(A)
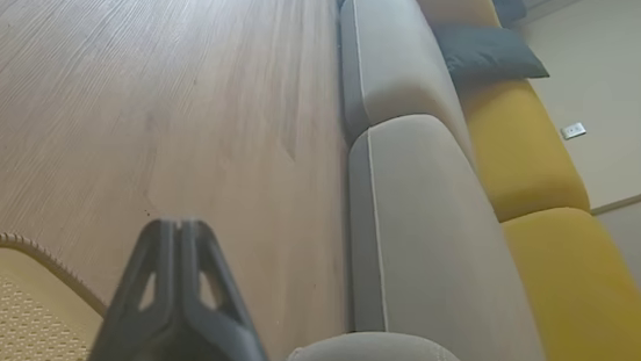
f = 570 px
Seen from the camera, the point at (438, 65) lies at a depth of 242 cm.
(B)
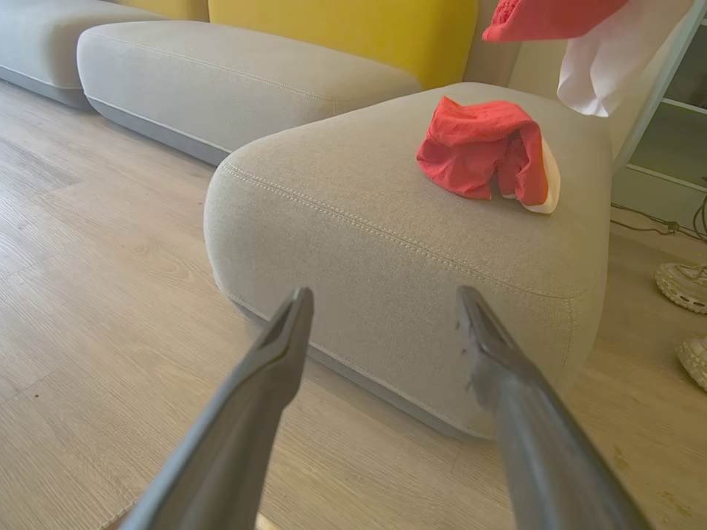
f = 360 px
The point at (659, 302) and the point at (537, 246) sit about 84 cm from each other.
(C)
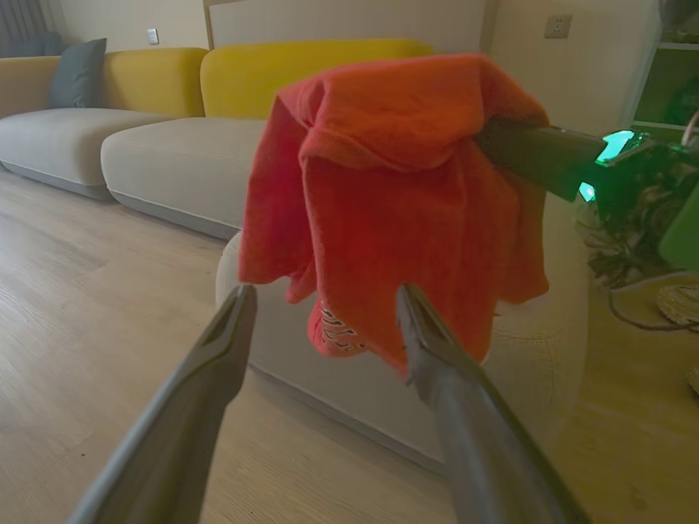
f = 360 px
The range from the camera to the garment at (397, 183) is 15 cm.
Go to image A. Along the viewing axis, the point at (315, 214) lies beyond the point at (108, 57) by 63 cm.
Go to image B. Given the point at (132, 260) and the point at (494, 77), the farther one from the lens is the point at (494, 77).
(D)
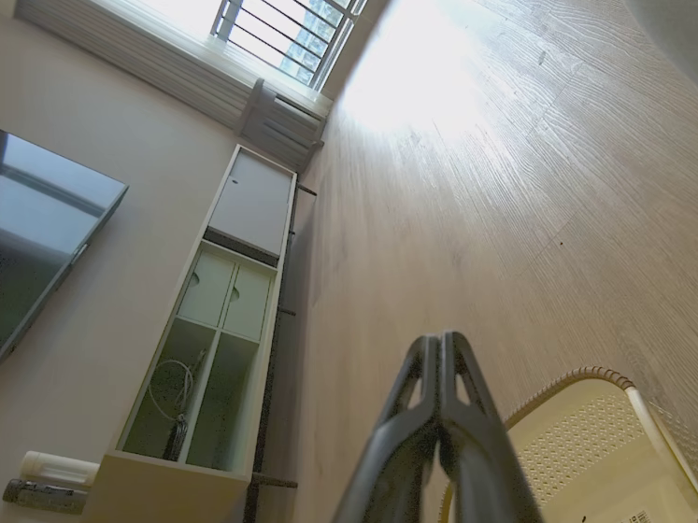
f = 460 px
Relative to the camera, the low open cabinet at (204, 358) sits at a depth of 171 cm.
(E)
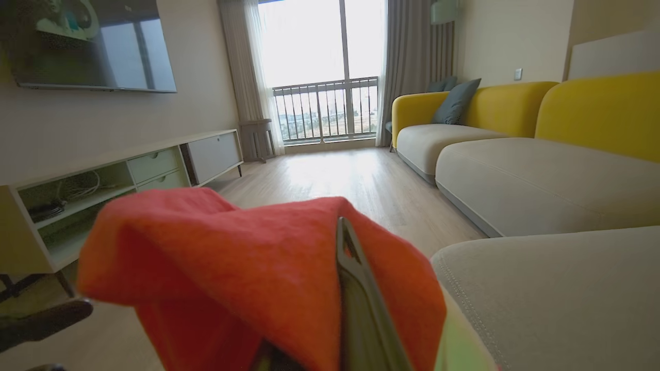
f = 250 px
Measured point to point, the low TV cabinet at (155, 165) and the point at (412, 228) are 155 cm apart.
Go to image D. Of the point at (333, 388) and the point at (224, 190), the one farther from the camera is the point at (224, 190).
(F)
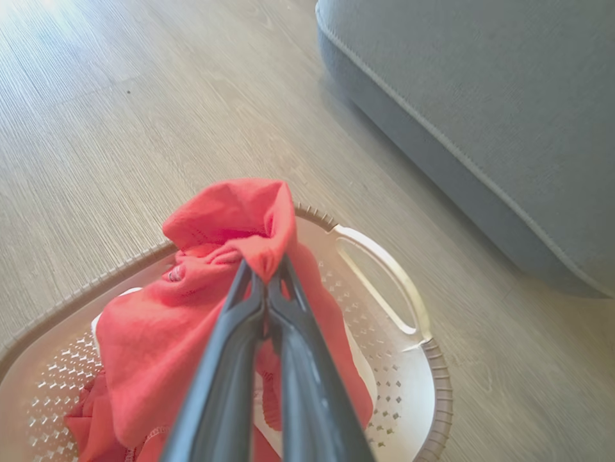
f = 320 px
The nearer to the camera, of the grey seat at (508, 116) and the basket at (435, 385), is the basket.
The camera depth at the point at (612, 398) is 46 cm.
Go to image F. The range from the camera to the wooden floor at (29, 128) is 40 cm.
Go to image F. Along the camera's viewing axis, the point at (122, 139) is 43 cm out.
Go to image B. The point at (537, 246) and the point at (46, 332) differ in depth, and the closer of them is the point at (537, 246).
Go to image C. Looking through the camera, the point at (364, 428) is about 59 cm away.
